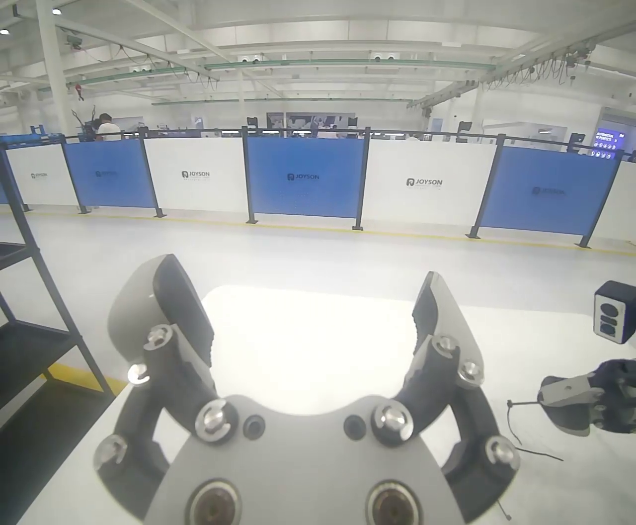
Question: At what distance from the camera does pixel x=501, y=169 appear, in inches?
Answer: Approximately 105.0 in.

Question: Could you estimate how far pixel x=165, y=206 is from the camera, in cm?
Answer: Approximately 358.5 cm.

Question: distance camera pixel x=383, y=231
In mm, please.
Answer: Approximately 3232 mm.

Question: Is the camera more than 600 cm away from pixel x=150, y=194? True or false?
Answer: False.

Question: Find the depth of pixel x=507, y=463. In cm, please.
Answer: Approximately 5.7 cm.

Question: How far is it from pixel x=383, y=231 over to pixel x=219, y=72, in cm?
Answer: Approximately 459.6 cm.

